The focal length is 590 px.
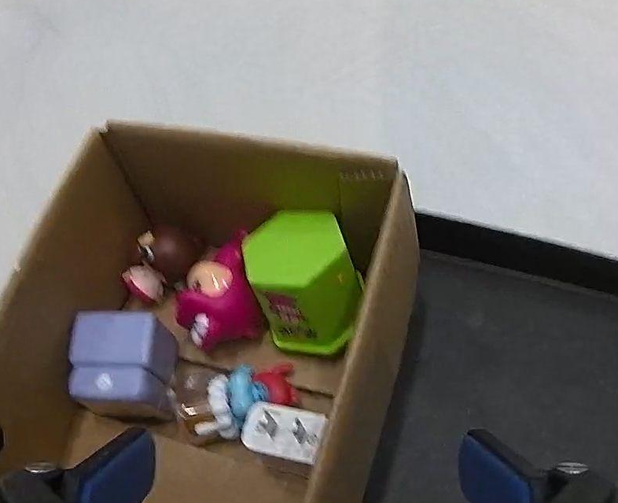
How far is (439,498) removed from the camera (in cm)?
26.0

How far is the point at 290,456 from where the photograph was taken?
228 millimetres

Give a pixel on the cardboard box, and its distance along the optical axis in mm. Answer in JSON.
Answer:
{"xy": [367, 344], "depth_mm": 211}

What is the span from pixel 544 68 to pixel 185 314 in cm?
32.4

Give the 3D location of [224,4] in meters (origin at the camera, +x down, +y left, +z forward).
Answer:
(-0.233, 0.078, 0.514)

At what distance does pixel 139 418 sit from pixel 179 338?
0.048 meters

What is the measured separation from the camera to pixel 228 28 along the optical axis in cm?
49.1

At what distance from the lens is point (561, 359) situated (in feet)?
0.938

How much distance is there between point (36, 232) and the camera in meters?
0.252

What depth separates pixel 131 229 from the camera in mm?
319

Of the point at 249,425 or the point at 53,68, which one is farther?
the point at 53,68

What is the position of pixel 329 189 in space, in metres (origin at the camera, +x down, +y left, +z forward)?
(-0.029, -0.010, 0.269)

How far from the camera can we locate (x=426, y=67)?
1.404 feet

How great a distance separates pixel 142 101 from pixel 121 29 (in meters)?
0.125

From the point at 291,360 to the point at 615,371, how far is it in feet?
0.568

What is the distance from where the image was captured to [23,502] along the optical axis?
0.248 ft

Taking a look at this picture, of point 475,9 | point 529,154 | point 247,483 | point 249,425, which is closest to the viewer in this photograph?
point 249,425

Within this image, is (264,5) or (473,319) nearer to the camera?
(473,319)
